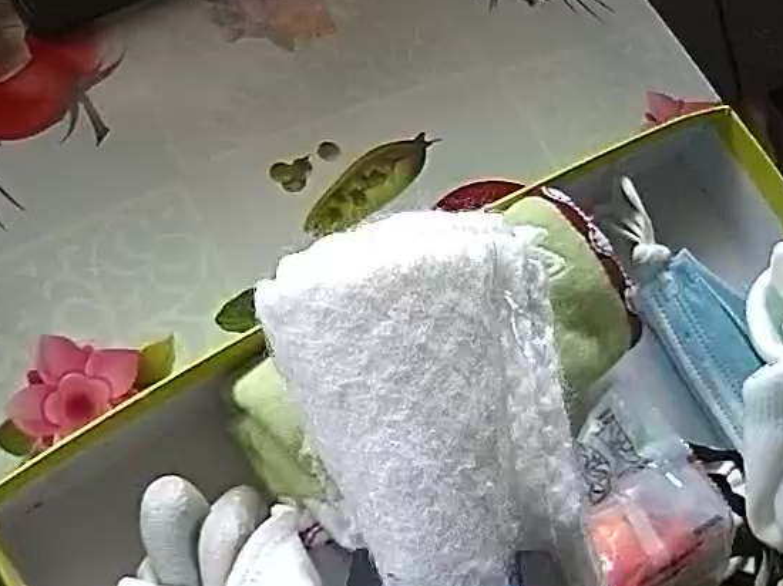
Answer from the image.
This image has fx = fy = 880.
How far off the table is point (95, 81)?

0 millimetres

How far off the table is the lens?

245 millimetres

